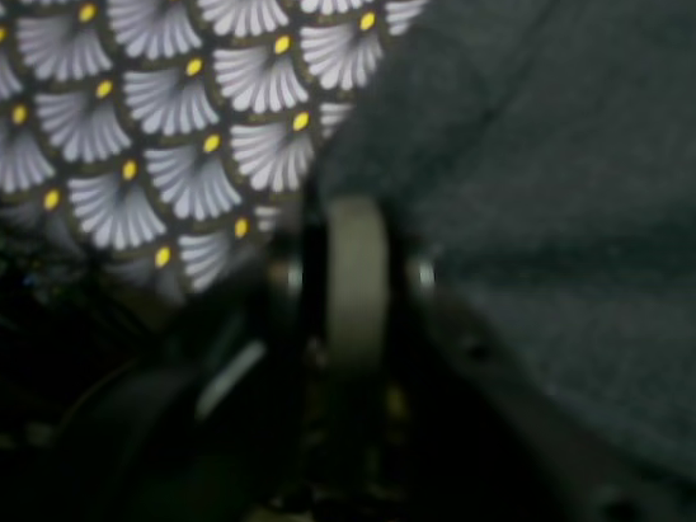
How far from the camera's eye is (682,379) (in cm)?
20.0

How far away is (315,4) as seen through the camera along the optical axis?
0.752ft

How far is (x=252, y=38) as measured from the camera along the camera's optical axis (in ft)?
0.742

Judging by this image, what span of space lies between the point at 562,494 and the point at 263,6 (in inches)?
7.89

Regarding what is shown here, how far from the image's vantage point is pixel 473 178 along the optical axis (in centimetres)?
20.6

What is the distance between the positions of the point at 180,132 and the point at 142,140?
0.012 metres

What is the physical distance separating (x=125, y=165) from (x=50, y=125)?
1.08 inches

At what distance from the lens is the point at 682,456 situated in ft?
0.641

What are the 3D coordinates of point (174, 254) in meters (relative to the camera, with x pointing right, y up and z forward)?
(-0.054, 0.002, 0.214)

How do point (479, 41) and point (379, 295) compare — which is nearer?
point (379, 295)

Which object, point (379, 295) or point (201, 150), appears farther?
point (201, 150)

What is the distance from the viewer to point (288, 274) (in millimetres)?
99

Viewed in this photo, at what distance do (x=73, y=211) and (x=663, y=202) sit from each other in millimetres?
178

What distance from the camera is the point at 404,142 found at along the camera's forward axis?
0.676 ft

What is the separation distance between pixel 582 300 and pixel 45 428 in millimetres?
898

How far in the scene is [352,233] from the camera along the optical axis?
10.6cm

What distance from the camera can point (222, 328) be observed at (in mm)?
87

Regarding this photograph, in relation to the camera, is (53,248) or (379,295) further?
(53,248)

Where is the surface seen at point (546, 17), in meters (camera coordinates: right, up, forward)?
(0.061, 0.076, 0.219)

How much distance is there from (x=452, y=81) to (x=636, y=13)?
0.214 ft

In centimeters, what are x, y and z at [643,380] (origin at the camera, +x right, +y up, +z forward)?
(8.5, -3.5, 20.0)
